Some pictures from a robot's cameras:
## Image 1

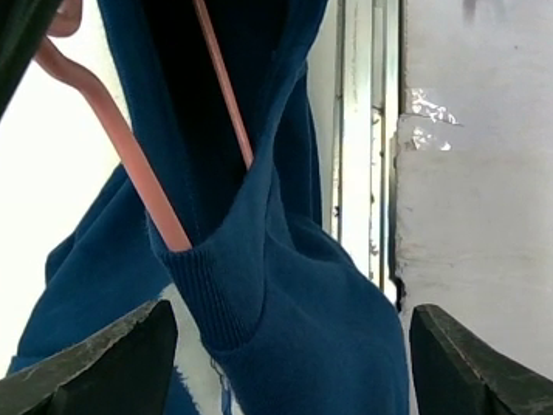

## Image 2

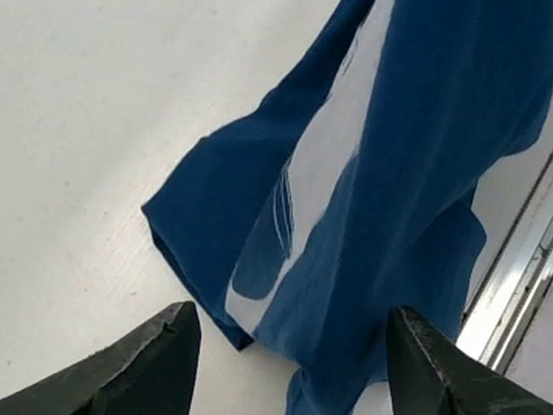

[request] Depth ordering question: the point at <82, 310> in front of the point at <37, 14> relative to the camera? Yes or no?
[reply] yes
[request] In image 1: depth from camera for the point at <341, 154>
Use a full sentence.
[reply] The distance between the lens and the point at <341, 154> is 41.9 centimetres.
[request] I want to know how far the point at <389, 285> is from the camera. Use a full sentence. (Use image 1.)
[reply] In camera coordinates, the point at <389, 285> has a depth of 39.6 centimetres.
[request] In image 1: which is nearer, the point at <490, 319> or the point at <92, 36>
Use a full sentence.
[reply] Of the point at <490, 319> and the point at <92, 36>, nearest the camera position is the point at <490, 319>.
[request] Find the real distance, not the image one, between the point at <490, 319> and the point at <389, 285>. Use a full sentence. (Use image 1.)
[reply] Measured point to point, the point at <490, 319> and the point at <389, 285> are 6.9 centimetres apart.
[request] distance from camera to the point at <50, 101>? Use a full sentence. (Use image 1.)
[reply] The distance between the lens and the point at <50, 101> is 44.7 centimetres.
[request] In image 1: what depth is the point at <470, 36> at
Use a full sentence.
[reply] The camera depth at the point at <470, 36> is 42.5 centimetres.
